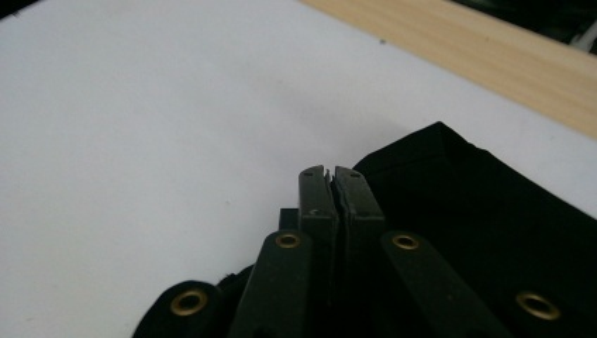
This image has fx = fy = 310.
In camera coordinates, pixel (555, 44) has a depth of 20.5 centimetres.
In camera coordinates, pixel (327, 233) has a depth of 7.8 centimetres.
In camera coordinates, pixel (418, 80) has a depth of 16.2 centimetres.
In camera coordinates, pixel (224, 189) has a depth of 13.3 centimetres.
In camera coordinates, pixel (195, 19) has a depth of 19.6 centimetres.
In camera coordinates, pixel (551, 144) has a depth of 13.9 centimetres.
